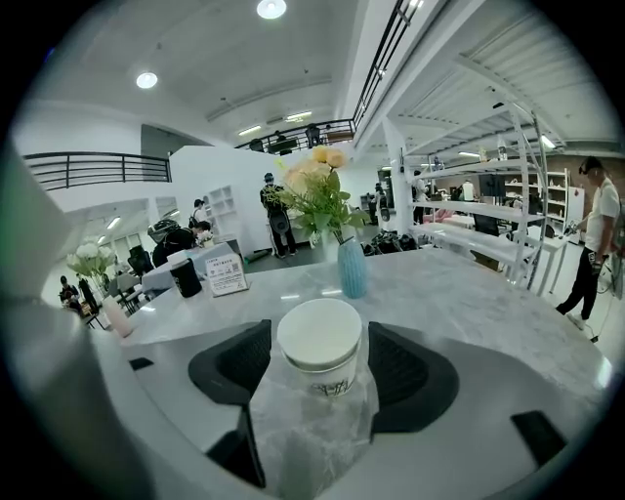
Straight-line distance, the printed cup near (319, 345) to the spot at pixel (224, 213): 3.96 m.
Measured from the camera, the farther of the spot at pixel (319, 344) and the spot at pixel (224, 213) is the spot at pixel (224, 213).
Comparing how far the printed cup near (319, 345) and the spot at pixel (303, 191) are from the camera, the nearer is the printed cup near (319, 345).
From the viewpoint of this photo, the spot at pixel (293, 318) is 0.13 m away.
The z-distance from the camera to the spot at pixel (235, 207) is 3.20 m.
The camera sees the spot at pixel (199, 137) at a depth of 3.71 m.
